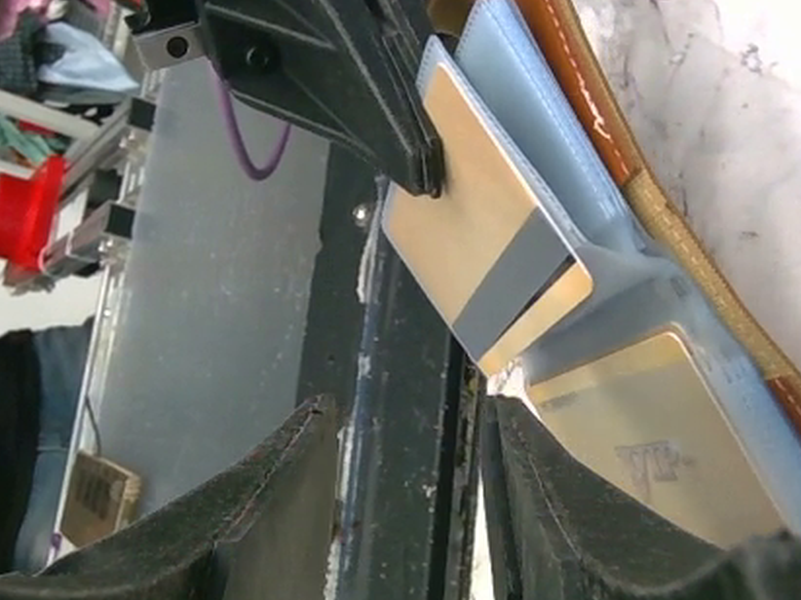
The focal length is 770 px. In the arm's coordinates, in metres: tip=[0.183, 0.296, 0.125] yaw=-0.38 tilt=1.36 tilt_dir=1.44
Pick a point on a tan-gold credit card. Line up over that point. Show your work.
Tan-gold credit card: pixel (638, 415)
Going straight down, the gripper lands at: (726, 477)
Error right in the picture ≈ 0.021 m (measured parallel to the ground, though from here the point appears left of the landing spot)
Error up in the picture ≈ 0.003 m
Picture right, in the arm's axes = (cos(yaw), sin(yaw)) = (cos(-0.38), sin(-0.38)) = (0.929, -0.371)
Picture up, in the arm's axes = (-sin(yaw), cos(yaw)) = (0.371, 0.929)
Move = error right × picture right + error up × picture up = 0.021 × (0.929, -0.371) + 0.003 × (0.371, 0.929) = (0.021, -0.005) m
New position = tip + move = (0.183, 0.296) + (0.021, -0.005) = (0.204, 0.291) m
Length of the move = √(0.021² + (-0.005)²) = 0.022 m
Lined up to begin with (within 0.02 m)? 0.022 ≥ 0.02, so no
